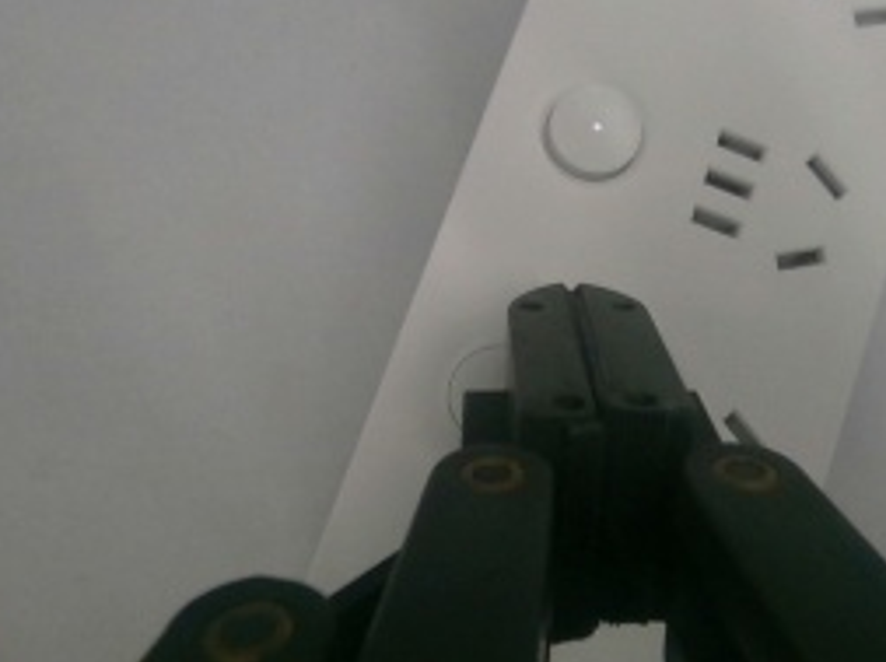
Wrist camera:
### How wide is the round switch at column 593, row 131 where the fingers would close on it?
A: 0.5 in
B: 1.2 in
A

### please estimate depth for the round switch at column 593, row 131
A: 1.6 in
B: 2.6 in
C: 4.5 in
C

